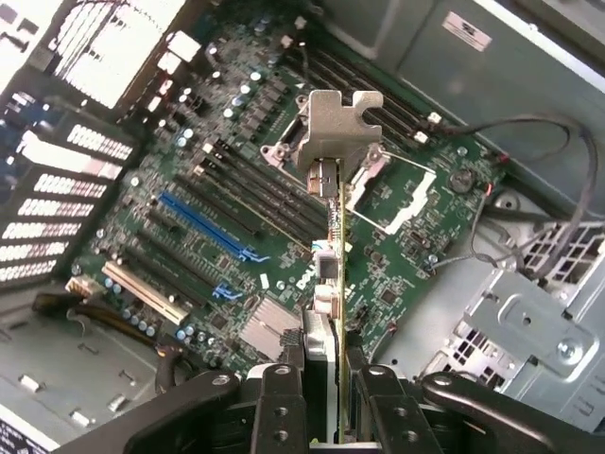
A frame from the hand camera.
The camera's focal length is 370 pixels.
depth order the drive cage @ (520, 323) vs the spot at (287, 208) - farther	the spot at (287, 208)
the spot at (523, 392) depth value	264 mm
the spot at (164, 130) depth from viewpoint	341 mm
